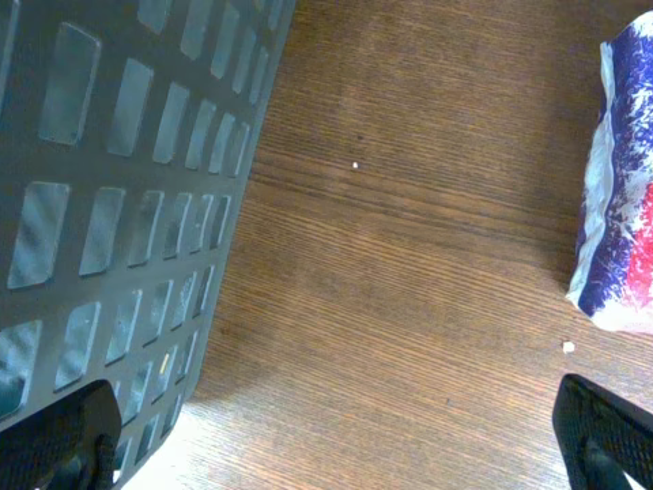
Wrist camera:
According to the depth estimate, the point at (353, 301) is 10.4 inches from the camera.
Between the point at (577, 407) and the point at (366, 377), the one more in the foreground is the point at (577, 407).
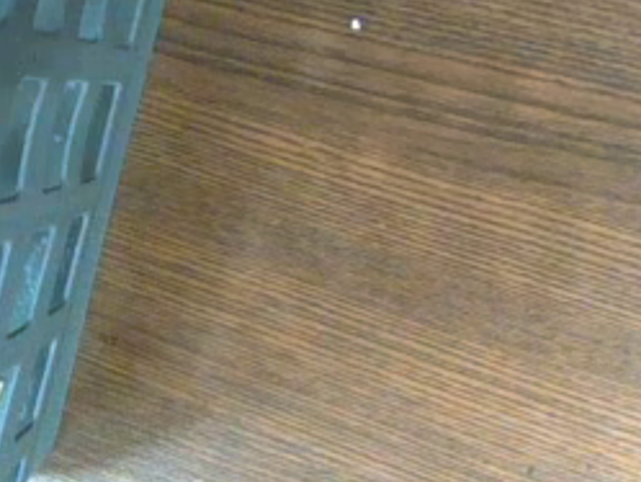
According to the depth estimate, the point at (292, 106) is 10.4 inches from the camera.
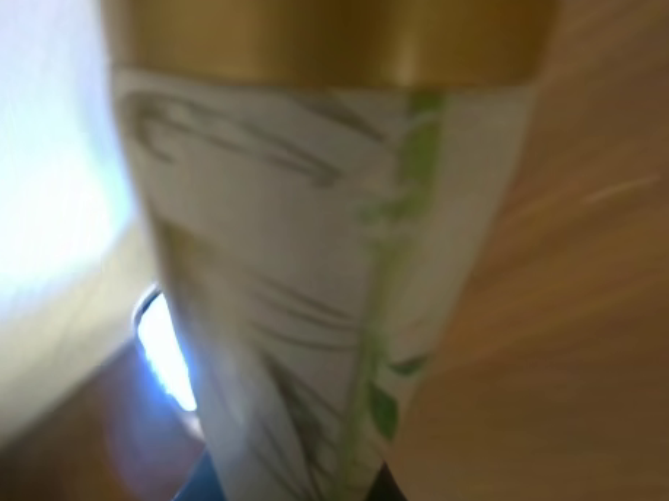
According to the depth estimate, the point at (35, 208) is 10.8 inches from the camera.
